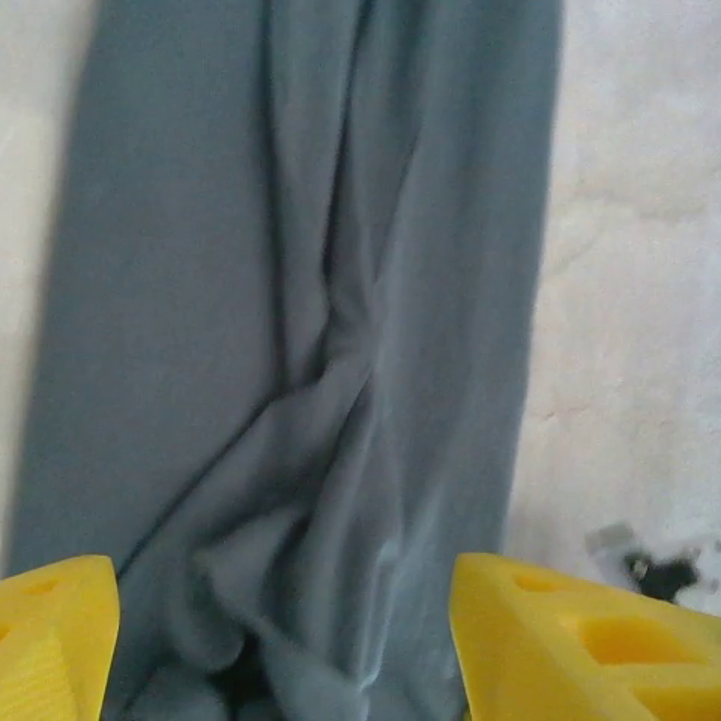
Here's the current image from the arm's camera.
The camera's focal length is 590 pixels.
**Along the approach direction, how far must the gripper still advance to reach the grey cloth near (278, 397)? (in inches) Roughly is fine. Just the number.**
5

